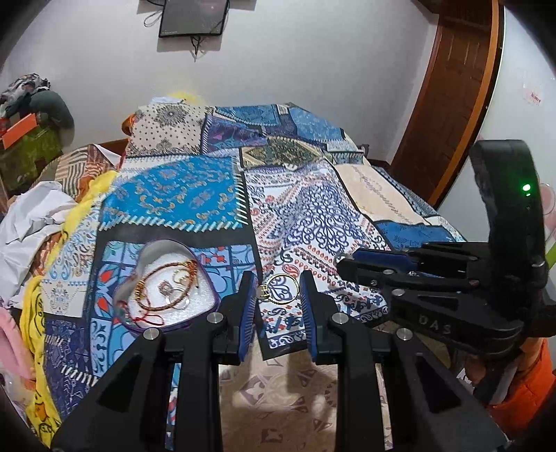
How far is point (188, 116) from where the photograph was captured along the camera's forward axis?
0.533 meters

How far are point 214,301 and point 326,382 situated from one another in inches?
4.20

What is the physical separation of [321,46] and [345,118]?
2.221ft

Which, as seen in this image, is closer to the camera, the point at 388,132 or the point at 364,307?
the point at 364,307

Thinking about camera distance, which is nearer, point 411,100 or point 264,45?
point 264,45

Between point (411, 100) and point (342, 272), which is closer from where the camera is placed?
point (342, 272)

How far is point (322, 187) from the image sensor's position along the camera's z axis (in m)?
0.298

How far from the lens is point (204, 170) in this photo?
374 millimetres

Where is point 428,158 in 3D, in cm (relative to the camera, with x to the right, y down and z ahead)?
(137.7, -60.6, 153.7)

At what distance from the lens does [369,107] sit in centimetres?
159.3

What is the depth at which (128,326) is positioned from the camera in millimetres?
130

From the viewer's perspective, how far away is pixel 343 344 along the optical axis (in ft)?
0.216

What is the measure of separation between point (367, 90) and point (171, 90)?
1.542 metres

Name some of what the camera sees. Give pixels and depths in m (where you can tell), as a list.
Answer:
- purple heart-shaped jewelry box (167, 289): 0.167 m
- gold hoop bracelet (279, 290)
- wooden door (451, 97)
- patterned bedspread (312, 216): 0.249 m

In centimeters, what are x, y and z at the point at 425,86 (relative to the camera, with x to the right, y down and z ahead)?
(143.7, -135.0, 138.1)

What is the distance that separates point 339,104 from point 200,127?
139.0 centimetres

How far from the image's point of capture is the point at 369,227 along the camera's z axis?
25.7 centimetres

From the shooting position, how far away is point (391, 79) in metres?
1.411
